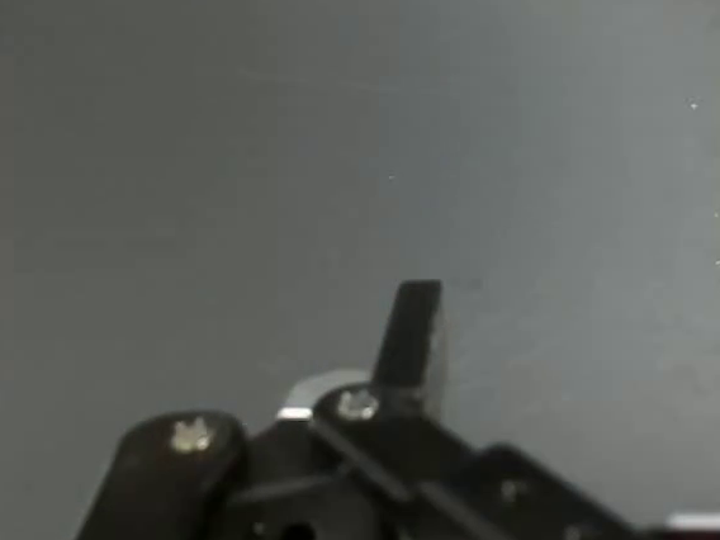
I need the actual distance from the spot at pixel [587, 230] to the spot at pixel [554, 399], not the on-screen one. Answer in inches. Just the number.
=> 4.5
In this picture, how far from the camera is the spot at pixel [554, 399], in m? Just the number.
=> 0.561
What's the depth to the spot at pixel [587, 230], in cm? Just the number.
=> 51.0
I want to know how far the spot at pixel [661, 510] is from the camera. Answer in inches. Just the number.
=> 22.0
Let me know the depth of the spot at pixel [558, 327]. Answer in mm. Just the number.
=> 540
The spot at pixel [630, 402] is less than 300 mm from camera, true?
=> No.
